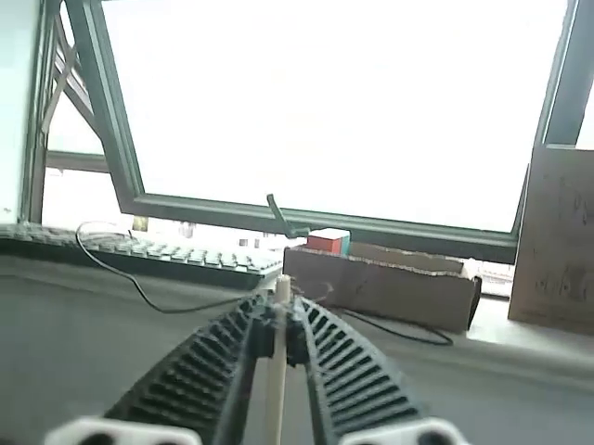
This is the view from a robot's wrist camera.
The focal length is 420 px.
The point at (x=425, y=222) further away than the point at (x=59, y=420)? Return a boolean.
True
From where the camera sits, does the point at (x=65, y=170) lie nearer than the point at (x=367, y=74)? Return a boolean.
False
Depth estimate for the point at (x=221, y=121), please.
Maybe 0.807m.
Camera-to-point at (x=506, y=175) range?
0.693m or so.
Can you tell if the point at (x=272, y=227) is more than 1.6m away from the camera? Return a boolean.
False
